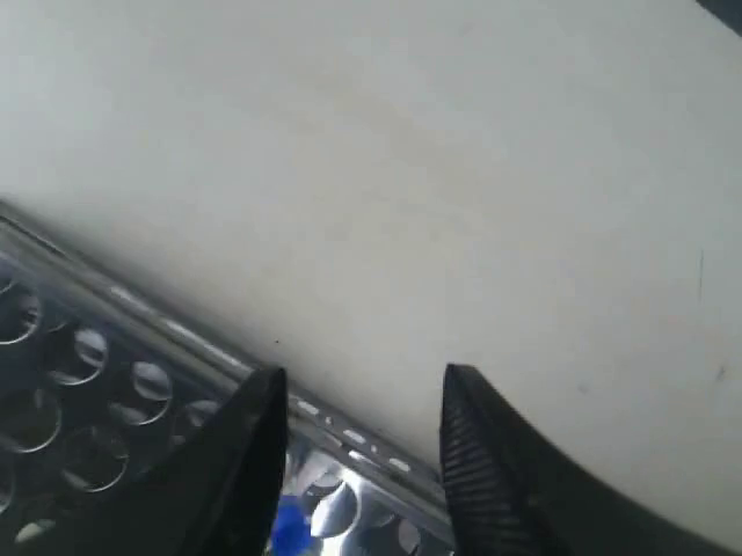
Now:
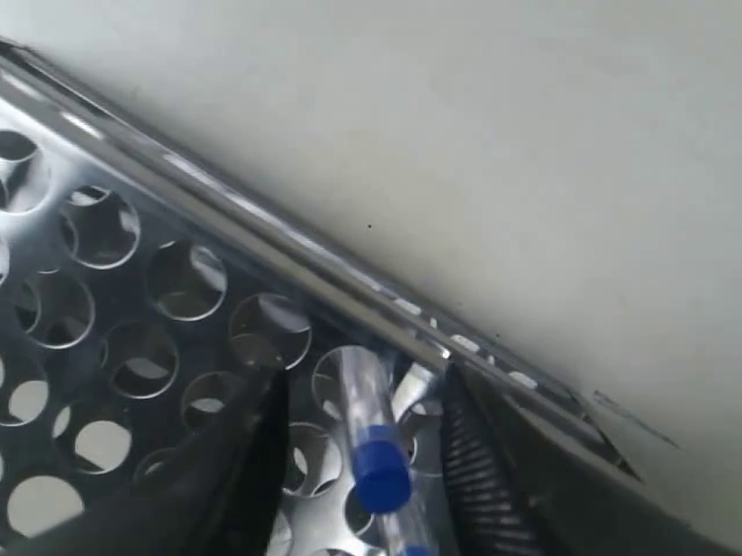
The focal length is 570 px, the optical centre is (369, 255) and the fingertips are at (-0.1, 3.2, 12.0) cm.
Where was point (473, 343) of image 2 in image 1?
[360, 436]
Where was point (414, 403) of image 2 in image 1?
[314, 480]
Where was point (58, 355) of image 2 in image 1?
[27, 457]
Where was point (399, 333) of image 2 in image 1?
[303, 427]
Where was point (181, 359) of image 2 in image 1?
[129, 459]
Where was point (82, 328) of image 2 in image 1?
[50, 433]
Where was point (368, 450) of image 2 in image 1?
[282, 512]
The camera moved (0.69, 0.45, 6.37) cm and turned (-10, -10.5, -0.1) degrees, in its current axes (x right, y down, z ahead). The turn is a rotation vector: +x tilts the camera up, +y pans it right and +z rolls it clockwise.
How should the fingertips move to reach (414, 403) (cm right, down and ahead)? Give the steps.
Match in image 1: (314, 480)
Lens distortion: small
Without the rotation = (314, 480) rotated by (10, 10.5, 0.1) degrees = (419, 371)
Disparity in y = 371 - 403 = -32 px
Pixels from centre = 371 - 255 = 116 px
Depth = (focal length × move down - pixels from centre × move ahead) / disparity = (570 × 0.45 - 116 × 6.37) / (-32) = (256.5 - 738.92) / (-32) = -482.42 / (-32) = 15.1 cm
Right of the camera = (x - centre x) × depth / focal length = (414 - 369) × 15.1 / 570 = 1.2 cm
Down from the camera = (y - centre y) × depth / focal length = (403 - 255) × 15.1 / 570 = 3.9 cm
Offset = (right, down, depth) - fingertips = (1.2, 3.9, 15.1) - (-0.1, 3.2, 12.0) = (1.3, 0.7, 3.1) cm
If I closed now, would that point be between the fingertips? no
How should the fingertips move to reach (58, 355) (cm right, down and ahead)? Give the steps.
Match in image 1: (27, 457)
Lens distortion: small
Without the rotation = (27, 457) rotated by (10, 10.5, 0.1) degrees = (167, 338)
Disparity in x = 167 - 58 = 109 px
Pixels from centre = 167 - 369 = -202 px
Depth = (focal length × move right - pixels from centre × move ahead) / disparity = (570 × 0.69 - (-202) × 6.37) / 109 = (393.3 - (-1286.74)) / 109 = 1680.04 / 109 = 15.4 cm
Right of the camera = (x - centre x) × depth / focal length = (58 - 369) × 15.4 / 570 = -8.4 cm
Down from the camera = (y - centre y) × depth / focal length = (355 - 255) × 15.4 / 570 = 2.7 cm
Offset = (right, down, depth) - fingertips = (-8.4, 2.7, 15.4) - (-0.1, 3.2, 12.0) = (-8.3, -0.5, 3.4) cm
If I closed now, would that point be between the fingertips? no
